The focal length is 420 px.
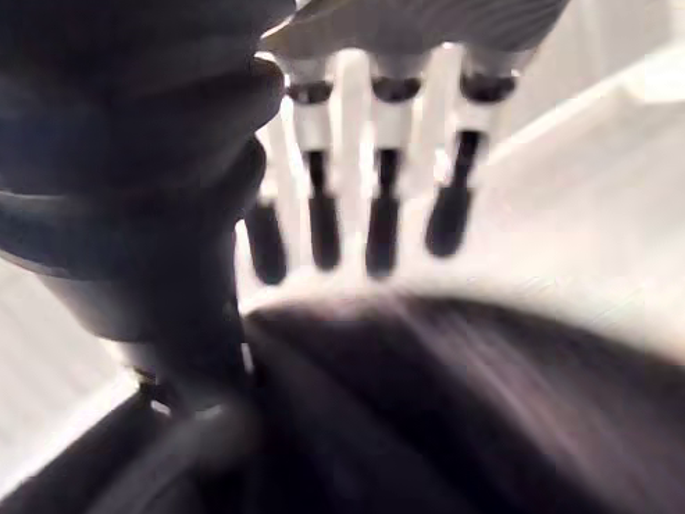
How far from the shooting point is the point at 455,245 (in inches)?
7.15

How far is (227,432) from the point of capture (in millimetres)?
74

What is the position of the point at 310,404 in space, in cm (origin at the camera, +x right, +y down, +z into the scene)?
(-0.6, 2.8, 7.9)

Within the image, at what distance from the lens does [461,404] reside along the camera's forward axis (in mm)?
75

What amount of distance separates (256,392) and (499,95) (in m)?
0.11

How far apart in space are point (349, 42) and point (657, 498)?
0.09 meters

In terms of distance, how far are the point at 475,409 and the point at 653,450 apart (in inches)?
1.10

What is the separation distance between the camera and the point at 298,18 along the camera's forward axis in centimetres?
7.0

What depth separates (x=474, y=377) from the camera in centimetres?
7.9

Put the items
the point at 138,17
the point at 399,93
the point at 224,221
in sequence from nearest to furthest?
the point at 138,17 → the point at 224,221 → the point at 399,93

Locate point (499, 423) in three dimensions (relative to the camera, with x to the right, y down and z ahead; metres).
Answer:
(0.028, 0.029, 0.071)

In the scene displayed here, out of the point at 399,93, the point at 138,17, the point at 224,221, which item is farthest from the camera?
the point at 399,93

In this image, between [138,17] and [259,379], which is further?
[259,379]

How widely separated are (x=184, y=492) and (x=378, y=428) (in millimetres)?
32

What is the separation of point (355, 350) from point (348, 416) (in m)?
0.01

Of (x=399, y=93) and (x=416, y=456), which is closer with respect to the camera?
(x=416, y=456)

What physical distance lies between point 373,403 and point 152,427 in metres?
0.04

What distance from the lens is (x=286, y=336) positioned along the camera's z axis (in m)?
0.09

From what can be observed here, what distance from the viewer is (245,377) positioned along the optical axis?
82mm

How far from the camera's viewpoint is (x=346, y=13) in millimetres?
69

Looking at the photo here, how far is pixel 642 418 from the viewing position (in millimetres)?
67

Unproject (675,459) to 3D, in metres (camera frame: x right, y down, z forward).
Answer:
(0.053, 0.032, 0.062)
